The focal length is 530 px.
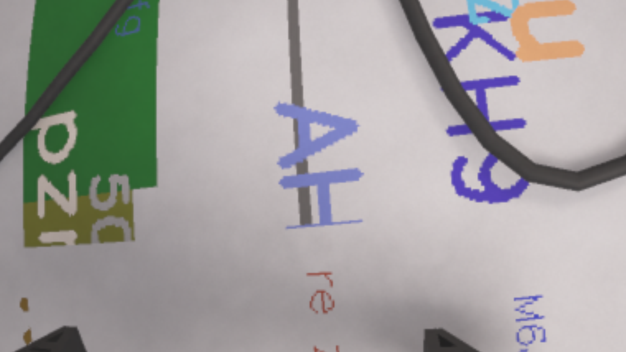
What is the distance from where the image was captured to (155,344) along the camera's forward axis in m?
0.170

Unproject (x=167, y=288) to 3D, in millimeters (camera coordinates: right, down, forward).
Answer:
(-49, 37, 170)

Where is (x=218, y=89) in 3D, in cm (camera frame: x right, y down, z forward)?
(-3.1, -2.8, 17.2)

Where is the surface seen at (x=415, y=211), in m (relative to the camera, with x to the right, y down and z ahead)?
(0.029, 0.010, 0.150)

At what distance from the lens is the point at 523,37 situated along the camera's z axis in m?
0.146

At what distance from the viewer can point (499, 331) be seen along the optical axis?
0.139 meters

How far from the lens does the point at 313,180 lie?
6.28 inches

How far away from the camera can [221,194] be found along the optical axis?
0.550 ft

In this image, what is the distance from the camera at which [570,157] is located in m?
0.138

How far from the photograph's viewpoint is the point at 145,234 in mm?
175

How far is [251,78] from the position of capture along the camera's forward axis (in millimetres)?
169

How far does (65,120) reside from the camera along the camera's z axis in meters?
0.191
